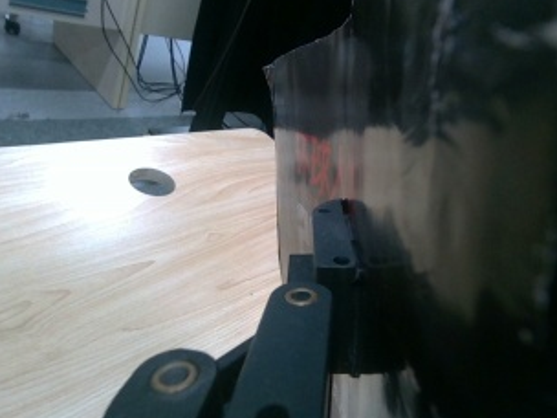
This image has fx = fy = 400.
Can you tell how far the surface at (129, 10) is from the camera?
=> 57.8in
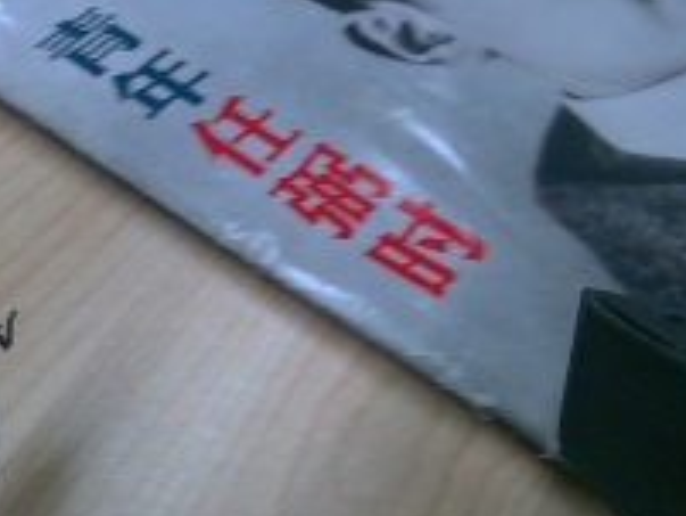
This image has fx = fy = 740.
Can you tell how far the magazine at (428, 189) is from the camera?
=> 5.6in
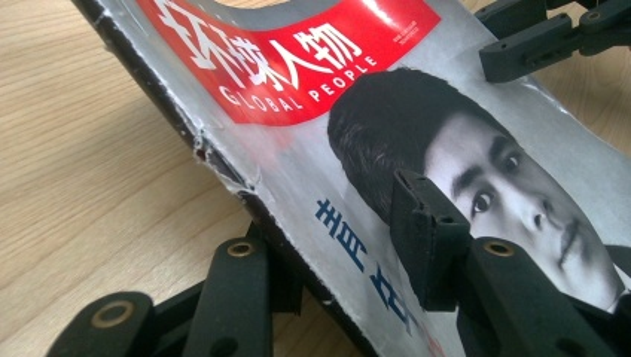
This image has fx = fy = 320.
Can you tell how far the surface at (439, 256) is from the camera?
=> 2.8in
